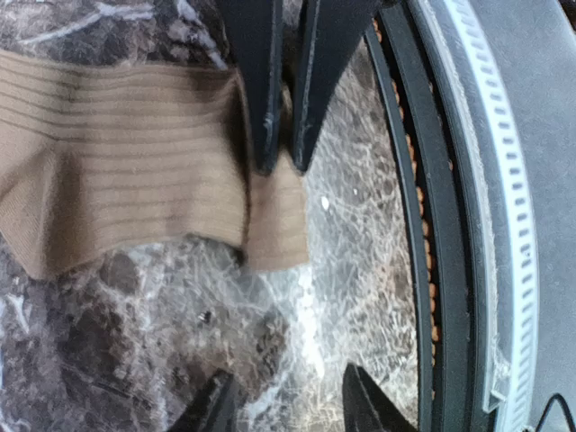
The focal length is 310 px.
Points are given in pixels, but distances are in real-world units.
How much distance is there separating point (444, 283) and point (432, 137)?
80 mm

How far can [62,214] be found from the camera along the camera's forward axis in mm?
100

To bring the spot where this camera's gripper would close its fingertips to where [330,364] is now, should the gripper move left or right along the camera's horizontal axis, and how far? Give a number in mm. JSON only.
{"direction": "right", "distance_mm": 20}

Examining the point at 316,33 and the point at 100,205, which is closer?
the point at 316,33

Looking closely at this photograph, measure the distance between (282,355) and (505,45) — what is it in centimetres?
29.4

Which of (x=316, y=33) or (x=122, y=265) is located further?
(x=122, y=265)

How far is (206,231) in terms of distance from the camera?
115 mm

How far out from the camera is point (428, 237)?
0.151m

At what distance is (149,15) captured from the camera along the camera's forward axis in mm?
116

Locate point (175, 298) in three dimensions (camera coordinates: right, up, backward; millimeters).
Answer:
(-40, -31, -111)

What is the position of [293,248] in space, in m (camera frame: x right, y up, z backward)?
(0.005, -0.012, -0.116)

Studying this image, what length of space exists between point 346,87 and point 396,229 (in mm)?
73

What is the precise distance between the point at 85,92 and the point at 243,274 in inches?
4.07

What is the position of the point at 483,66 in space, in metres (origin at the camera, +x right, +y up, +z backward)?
(0.149, 0.111, -0.174)

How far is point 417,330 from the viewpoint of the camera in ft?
0.460

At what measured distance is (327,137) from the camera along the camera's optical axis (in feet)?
0.441

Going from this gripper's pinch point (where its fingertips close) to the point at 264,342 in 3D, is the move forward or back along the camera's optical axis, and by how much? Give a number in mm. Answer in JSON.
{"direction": "forward", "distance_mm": 27}

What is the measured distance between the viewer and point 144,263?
0.109m

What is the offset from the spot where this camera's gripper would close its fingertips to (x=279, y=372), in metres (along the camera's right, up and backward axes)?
(-0.003, -0.011, -0.027)

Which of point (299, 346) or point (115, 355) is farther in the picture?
point (299, 346)

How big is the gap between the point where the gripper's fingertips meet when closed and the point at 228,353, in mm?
32

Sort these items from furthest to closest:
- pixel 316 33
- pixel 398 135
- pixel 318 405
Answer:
pixel 398 135 > pixel 318 405 > pixel 316 33

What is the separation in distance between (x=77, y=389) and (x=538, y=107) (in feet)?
1.213

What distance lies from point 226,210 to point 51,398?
0.375 ft

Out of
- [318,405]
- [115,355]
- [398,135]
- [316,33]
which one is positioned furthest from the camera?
[398,135]

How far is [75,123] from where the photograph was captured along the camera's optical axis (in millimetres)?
105

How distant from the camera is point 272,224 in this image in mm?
114
